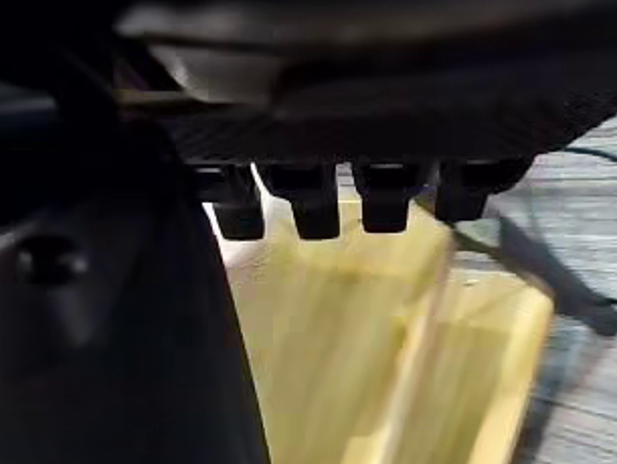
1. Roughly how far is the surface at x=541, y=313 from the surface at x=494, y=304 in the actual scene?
The distance is about 0.047 m.
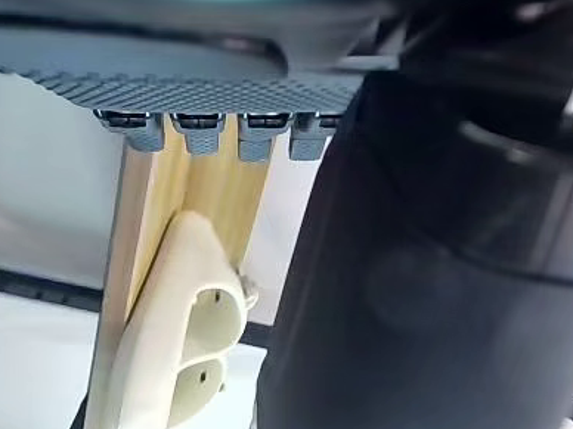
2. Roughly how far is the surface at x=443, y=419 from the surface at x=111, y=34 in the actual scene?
The distance is about 0.062 m.
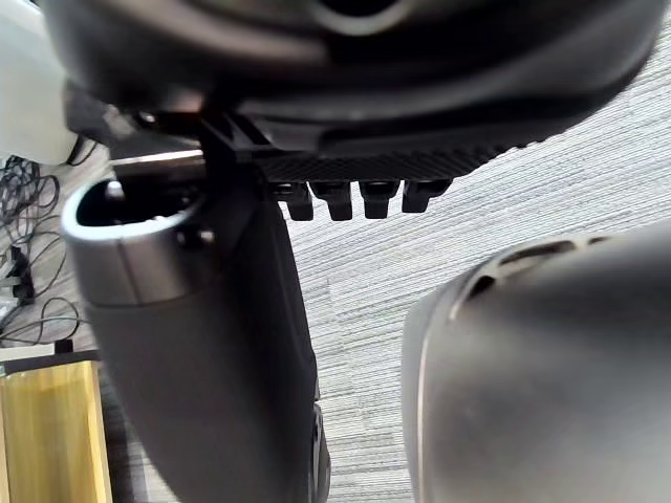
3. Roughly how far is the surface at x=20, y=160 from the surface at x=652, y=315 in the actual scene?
The distance is about 1.693 m.
